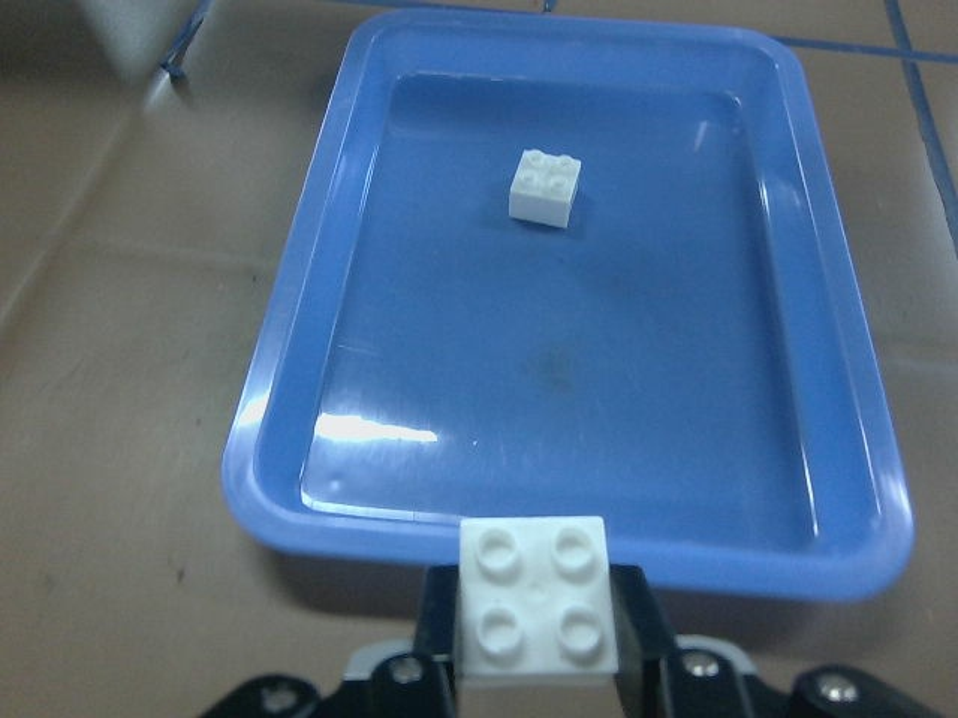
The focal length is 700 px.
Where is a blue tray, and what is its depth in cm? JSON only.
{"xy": [656, 367], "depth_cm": 32.9}
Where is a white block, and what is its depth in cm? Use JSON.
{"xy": [544, 187], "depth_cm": 36.4}
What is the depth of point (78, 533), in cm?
28.5
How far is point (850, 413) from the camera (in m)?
0.28
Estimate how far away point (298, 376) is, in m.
0.31
